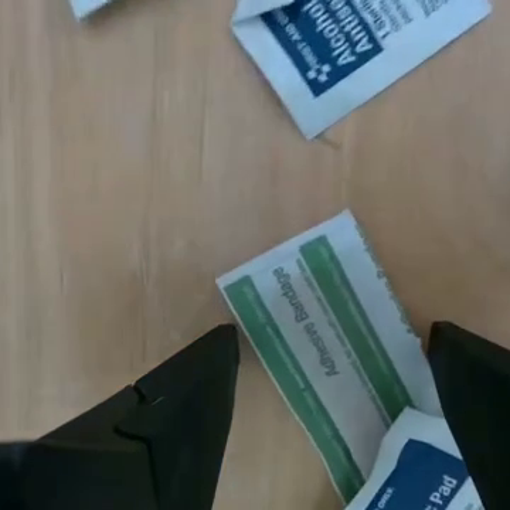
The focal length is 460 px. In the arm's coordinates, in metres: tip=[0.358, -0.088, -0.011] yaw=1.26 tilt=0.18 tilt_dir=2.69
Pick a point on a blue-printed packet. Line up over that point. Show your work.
Blue-printed packet: pixel (332, 48)
Spot straight below the gripper: (329, 339)
Gap right in the picture ≈ -0.001 m
Gap up in the picture ≈ 0.064 m
Picture right, in the arm's axes = (cos(yaw), sin(yaw)) = (cos(1.26), sin(1.26)) = (0.306, 0.952)
Picture up, in the arm's axes = (-sin(yaw), cos(yaw)) = (-0.952, 0.306)
Move = gap right · picture right + gap up · picture up = -0.001 · (0.306, 0.952) + 0.064 · (-0.952, 0.306) = (-0.061, 0.019) m
New position = tip + move = (0.358, -0.088) + (-0.061, 0.019) = (0.297, -0.069) m
Distance to move = √((-0.061)² + 0.019²) = 0.064 m
Lined up already (within 0.02 m)? 0.064 ≥ 0.02, so no
